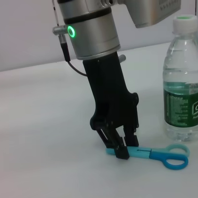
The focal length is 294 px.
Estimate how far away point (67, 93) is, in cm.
63.3
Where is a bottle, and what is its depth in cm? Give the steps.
Location: (184, 83)
Endpoints: (184, 15), (184, 141)
Apparent size = 141 - 15 = 126 px
Physical size ≈ 18.0 cm
Distance from the camera = focal length × physical size / apparent size = 294 × 18.0 / 126 = 42.0 cm
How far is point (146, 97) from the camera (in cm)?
58.9
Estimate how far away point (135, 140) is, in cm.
43.2
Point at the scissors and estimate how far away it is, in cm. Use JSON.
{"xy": [161, 156], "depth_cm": 41.8}
